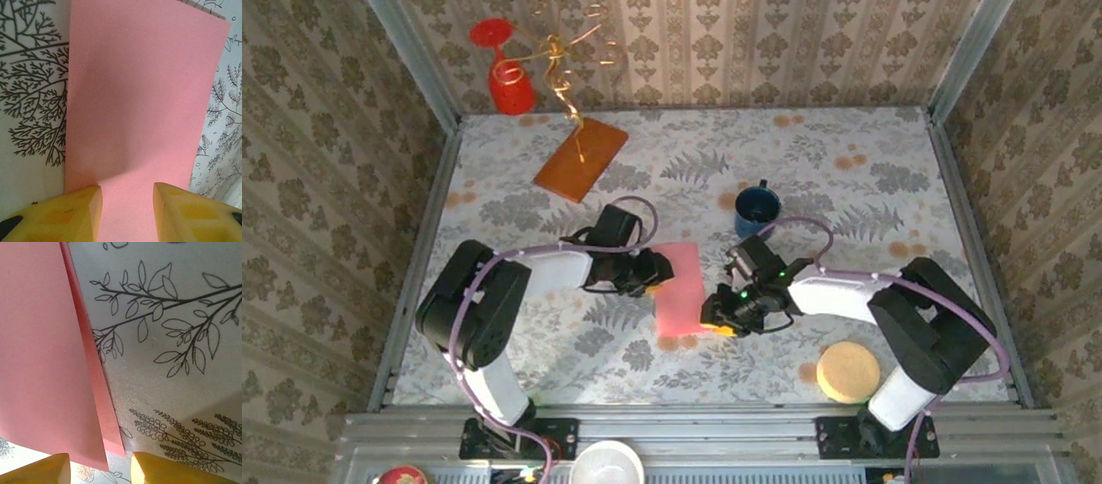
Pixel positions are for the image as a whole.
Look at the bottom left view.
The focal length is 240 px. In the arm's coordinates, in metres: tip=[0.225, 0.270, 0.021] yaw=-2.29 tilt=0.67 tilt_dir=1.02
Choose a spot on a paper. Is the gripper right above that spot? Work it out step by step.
Paper: pixel (17, 343)
Where the gripper would land: (116, 446)
Offset right in the image ≈ -0.054 m
Offset up in the image ≈ 0.035 m
Image right, in the arm's axes = (cos(yaw), sin(yaw)) = (cos(-2.29), sin(-2.29)) = (-0.659, -0.752)
Image up, in the arm's axes = (-sin(yaw), cos(yaw)) = (0.752, -0.659)
Move = offset right × image right + offset up × image up = -0.054 × (-0.659, -0.752) + 0.035 × (0.752, -0.659) = (0.062, 0.018) m
New position = tip + move = (0.225, 0.270) + (0.062, 0.018) = (0.287, 0.288) m
Length of the move = √(0.062² + 0.018²) = 0.065 m
Lined up (within 0.02 m)? 0.065 ≥ 0.02, so no
